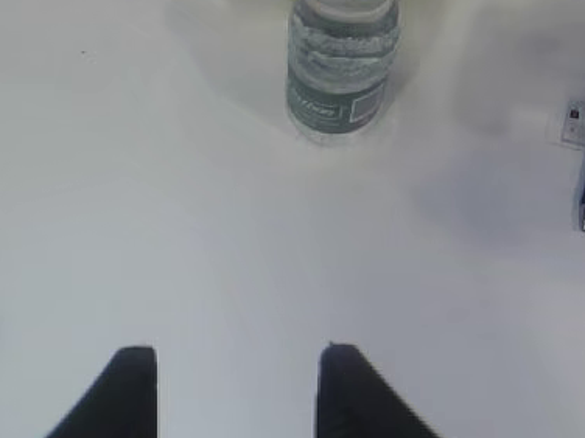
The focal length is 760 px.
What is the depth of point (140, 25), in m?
0.536
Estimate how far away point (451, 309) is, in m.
0.452
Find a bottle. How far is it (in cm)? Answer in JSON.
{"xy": [347, 11], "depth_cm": 36.8}
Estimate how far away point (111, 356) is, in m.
0.460
